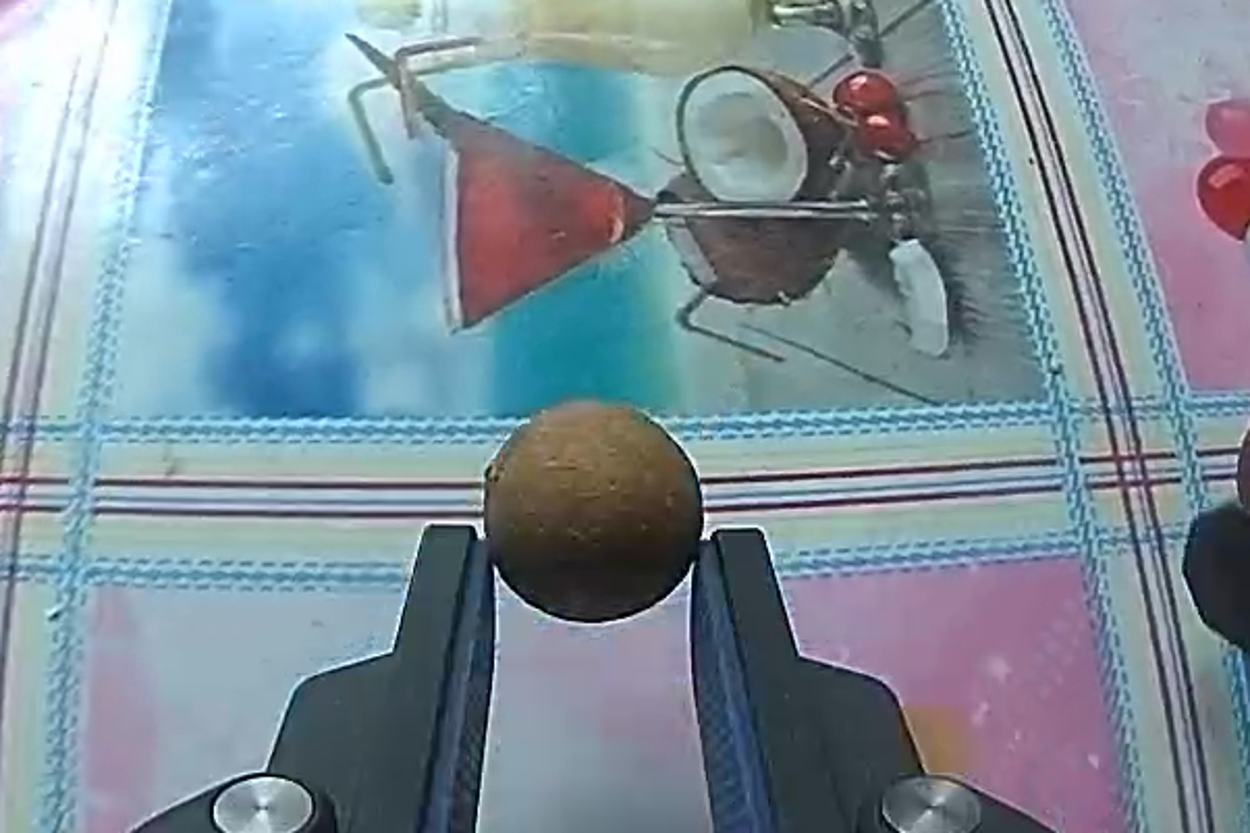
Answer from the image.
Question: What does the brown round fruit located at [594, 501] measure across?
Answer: 2.0cm

